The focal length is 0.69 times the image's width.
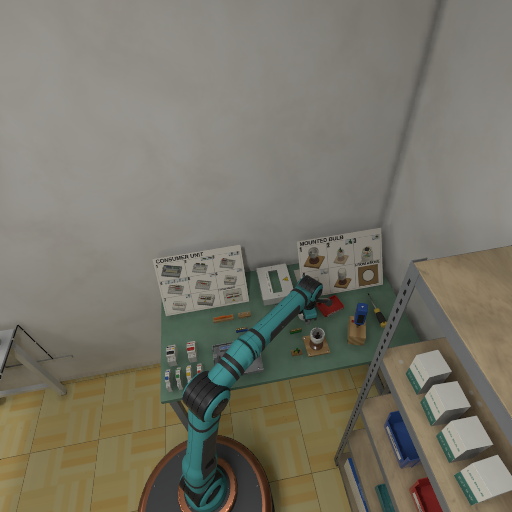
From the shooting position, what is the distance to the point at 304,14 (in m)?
1.107

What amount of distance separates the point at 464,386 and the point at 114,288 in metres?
1.592

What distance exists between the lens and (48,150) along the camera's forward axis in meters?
1.278

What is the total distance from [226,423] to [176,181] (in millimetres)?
1535

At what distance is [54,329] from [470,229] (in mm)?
2100

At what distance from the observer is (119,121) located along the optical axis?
1.247m

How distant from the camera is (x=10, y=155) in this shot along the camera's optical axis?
4.159 feet

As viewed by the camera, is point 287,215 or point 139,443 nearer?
point 287,215

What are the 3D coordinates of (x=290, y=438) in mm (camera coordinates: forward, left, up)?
(2120, -205, -1085)

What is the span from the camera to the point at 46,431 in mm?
2232

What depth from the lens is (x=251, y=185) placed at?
1539 millimetres

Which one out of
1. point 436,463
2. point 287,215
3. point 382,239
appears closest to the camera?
point 436,463

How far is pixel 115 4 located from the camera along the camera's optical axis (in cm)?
100.9

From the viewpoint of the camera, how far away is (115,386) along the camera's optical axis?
240.3 cm

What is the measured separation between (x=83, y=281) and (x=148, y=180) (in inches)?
27.73

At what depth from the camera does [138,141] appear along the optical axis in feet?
4.300

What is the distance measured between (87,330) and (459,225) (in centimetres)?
196.7

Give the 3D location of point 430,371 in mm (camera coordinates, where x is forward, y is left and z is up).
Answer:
(906, -443, -293)

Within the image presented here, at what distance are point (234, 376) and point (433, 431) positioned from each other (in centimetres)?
56.0

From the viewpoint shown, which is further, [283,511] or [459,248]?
[283,511]

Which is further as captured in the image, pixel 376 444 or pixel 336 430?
pixel 336 430

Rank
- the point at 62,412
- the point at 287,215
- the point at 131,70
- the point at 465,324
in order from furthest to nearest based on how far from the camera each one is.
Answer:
1. the point at 62,412
2. the point at 287,215
3. the point at 131,70
4. the point at 465,324

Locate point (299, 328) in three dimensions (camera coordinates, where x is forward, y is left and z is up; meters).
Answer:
(1.661, -0.203, -0.338)
